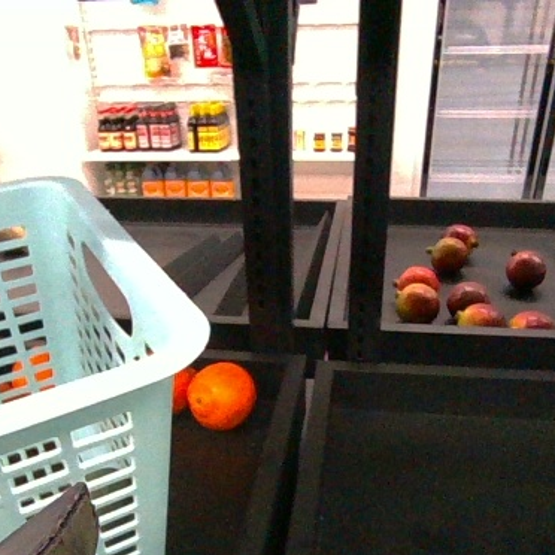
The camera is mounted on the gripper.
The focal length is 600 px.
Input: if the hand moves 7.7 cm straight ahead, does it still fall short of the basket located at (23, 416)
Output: yes
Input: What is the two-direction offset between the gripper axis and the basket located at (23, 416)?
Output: left 10.9 cm / down 6.6 cm
